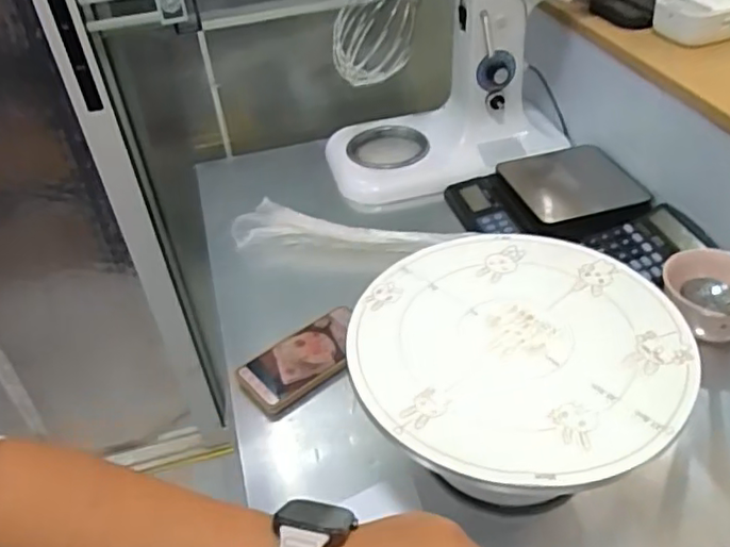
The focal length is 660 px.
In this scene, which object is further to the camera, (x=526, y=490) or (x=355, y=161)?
(x=355, y=161)

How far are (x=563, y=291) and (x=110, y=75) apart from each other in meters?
0.90

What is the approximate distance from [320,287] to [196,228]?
4.425 ft

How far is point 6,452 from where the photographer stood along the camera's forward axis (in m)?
0.37

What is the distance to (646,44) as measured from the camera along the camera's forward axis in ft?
3.04

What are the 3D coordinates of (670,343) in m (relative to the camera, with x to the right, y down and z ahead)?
(0.258, 0.059, 0.559)

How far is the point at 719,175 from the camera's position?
0.81 meters

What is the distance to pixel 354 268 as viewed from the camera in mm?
931

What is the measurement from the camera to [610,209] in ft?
2.92

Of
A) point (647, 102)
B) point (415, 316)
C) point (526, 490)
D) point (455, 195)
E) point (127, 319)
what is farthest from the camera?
point (127, 319)

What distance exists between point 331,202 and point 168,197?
123.0 centimetres

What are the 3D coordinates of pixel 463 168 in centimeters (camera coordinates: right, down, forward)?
(15.3, -16.3, 102.7)

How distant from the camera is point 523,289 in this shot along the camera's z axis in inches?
24.46

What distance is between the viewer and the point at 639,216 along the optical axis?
0.89 m

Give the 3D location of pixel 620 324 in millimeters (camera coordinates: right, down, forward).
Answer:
(224, 44, 580)

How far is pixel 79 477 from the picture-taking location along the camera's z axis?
1.191 ft

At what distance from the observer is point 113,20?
3.431ft

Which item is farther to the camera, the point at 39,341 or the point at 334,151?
the point at 39,341

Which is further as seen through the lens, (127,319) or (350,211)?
(127,319)

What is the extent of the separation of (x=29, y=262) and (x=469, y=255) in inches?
45.99

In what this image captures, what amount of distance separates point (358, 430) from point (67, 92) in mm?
811

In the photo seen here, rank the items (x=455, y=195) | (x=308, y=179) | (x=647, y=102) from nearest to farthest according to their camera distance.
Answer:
(x=647, y=102)
(x=455, y=195)
(x=308, y=179)

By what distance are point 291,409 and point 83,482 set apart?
1.205 feet
